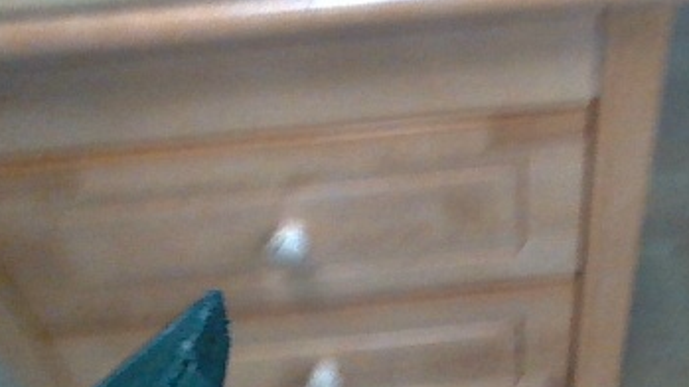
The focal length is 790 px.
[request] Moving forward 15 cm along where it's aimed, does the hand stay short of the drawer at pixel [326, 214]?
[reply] Yes.
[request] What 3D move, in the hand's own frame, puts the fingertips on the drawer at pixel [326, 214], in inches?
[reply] Left by 2.8 in, down by 8.4 in, forward by 12.4 in.
